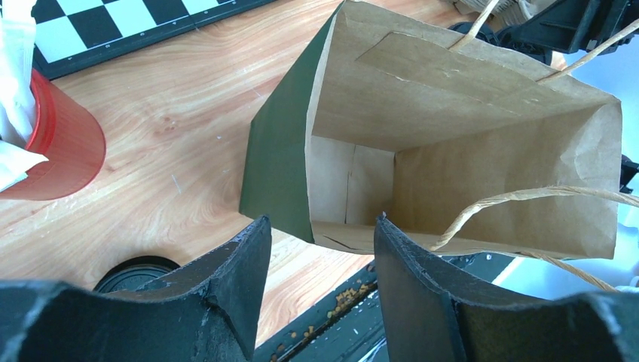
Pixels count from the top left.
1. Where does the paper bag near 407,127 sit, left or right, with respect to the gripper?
Right
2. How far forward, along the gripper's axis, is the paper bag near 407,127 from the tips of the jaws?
7.1 inches
